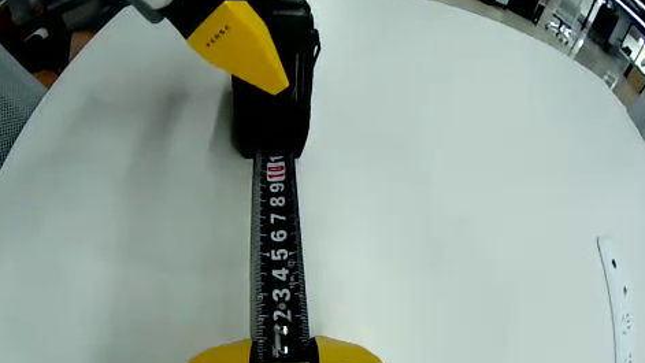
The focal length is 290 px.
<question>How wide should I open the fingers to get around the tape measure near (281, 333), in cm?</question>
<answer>2.3 centimetres</answer>
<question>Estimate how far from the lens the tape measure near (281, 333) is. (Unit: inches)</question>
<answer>4.5 inches</answer>
